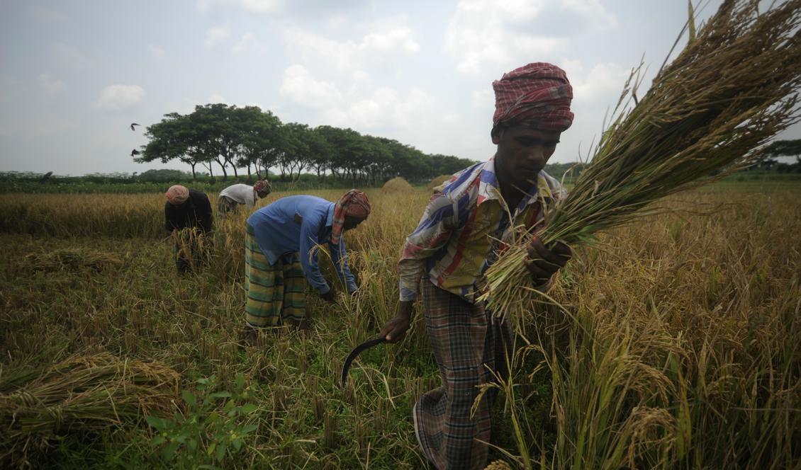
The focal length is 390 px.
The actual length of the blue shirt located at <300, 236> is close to 0.79m.
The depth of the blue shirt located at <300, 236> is 2.41m.
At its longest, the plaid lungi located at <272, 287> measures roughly 0.70m.
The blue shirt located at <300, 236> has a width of 0.55m.
